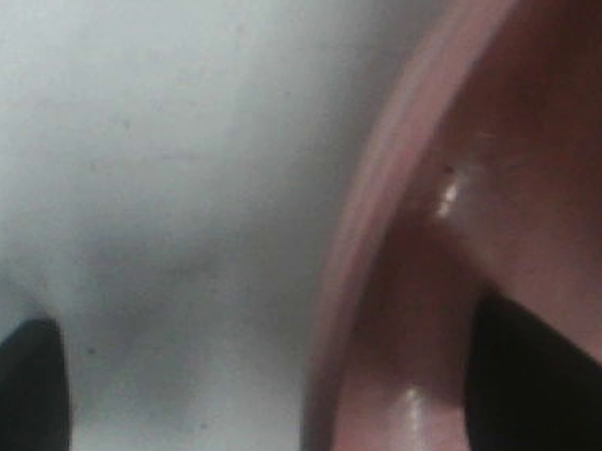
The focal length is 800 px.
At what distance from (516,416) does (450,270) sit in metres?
0.019

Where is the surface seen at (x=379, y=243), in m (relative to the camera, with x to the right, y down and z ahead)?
(0.010, 0.002, 0.104)

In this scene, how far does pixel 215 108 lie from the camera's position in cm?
10.2

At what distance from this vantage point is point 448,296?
0.109 metres

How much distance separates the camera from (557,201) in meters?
0.106

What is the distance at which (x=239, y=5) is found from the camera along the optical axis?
97 mm

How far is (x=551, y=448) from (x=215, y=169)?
2.02 inches

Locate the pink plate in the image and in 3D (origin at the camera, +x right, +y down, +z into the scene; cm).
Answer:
(347,255), at (0.6, 0.4, 10.7)

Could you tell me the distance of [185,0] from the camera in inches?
3.77

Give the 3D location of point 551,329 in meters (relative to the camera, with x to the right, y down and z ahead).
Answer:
(0.033, 0.014, 0.110)

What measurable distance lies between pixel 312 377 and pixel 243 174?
3.1 centimetres

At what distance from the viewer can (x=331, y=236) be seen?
10.7 centimetres

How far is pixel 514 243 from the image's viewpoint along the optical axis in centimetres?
10.7

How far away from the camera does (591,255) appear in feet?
0.361

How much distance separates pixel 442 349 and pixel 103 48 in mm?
60
